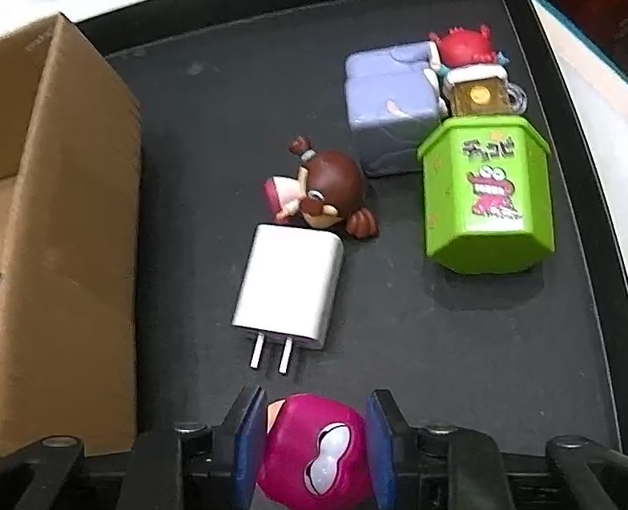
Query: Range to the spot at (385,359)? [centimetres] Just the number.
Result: 25.4
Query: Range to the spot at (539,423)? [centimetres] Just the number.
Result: 22.9
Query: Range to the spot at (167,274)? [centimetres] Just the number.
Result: 29.4
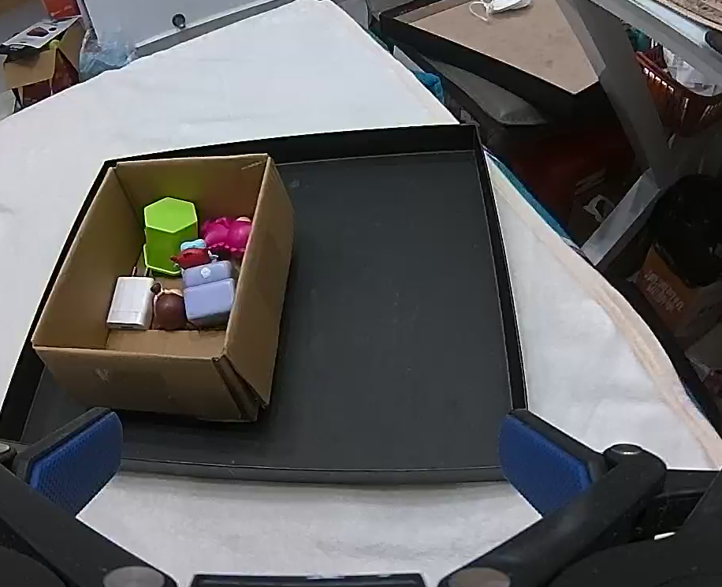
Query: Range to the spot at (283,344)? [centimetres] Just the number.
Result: 49.8
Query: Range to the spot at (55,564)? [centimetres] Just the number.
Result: 5.6
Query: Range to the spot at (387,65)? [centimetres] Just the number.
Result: 74.3
